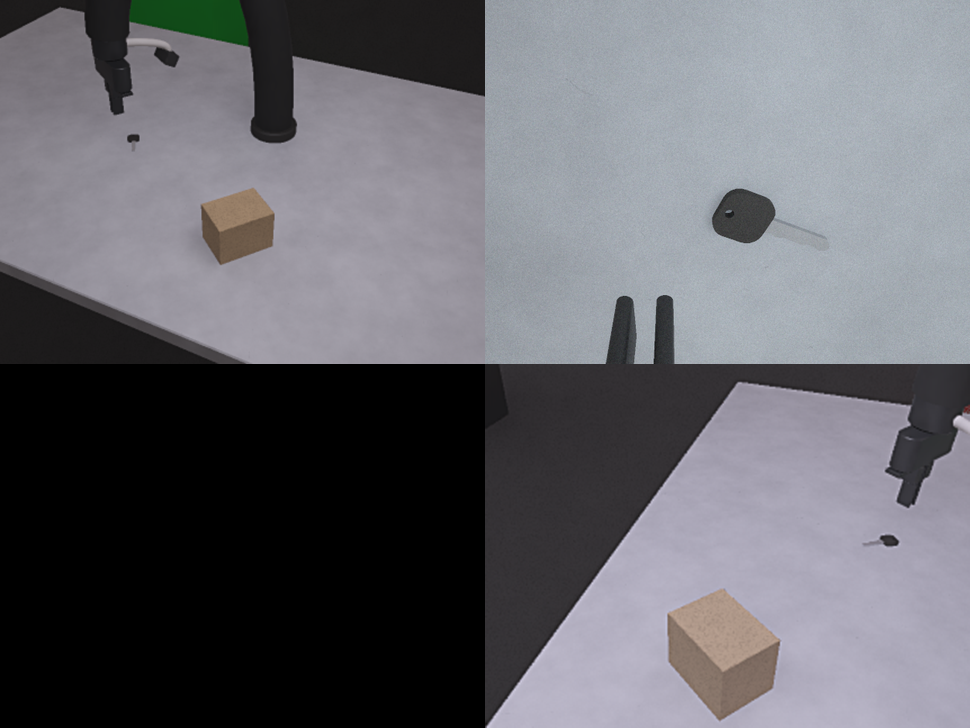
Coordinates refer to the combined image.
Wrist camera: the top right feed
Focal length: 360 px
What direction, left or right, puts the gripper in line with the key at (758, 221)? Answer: Right, no doubt.
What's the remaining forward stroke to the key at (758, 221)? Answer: 0.039 metres more.
